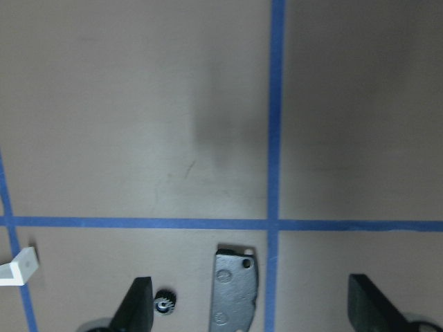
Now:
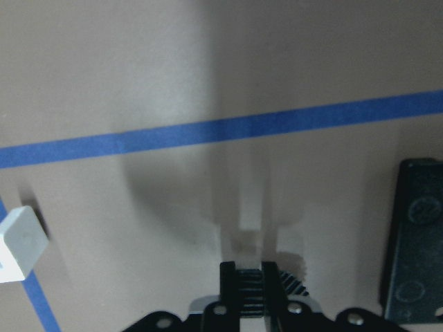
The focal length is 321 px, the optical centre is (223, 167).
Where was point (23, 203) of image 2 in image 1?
[29, 245]
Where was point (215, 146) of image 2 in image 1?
[128, 230]
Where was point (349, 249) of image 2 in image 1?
[194, 291]
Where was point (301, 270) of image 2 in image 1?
[170, 299]
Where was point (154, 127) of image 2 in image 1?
[100, 217]
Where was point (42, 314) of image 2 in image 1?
[26, 307]
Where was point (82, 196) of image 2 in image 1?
[60, 245]
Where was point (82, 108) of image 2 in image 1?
[66, 204]
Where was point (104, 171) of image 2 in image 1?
[73, 234]
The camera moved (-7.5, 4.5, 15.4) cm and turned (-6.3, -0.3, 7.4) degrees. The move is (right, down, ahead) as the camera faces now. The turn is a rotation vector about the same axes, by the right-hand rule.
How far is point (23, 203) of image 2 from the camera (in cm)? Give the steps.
In image 1: (29, 245)
Lens distortion: small
Without the rotation = (29, 245) rotated by (6.3, 0.3, -7.4) degrees = (45, 232)
Disparity in y = 232 - 203 = 29 px
Pixels from centre = 232 - 167 = 65 px
Depth = (focal length * move down - pixels from centre * move ahead) / disparity = (321 * 4.5 - 65 * 15.4) / 29 = (1444.5 - 1001) / 29 = 443.5 / 29 = 15.3 cm
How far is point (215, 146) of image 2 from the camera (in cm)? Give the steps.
In image 1: (128, 230)
Lens distortion: small
Without the rotation = (128, 230) rotated by (6.3, 0.3, -7.4) degrees = (138, 205)
Disparity in x = 138 - 215 = -77 px
Pixels from centre = 138 - 223 = -85 px
Depth = (focal length * move right - pixels from centre * move ahead) / disparity = (321 * (-7.5) - (-85) * 15.4) / (-77) = (-2407.5 - (-1309)) / (-77) = -1098.5 / (-77) = 14.3 cm
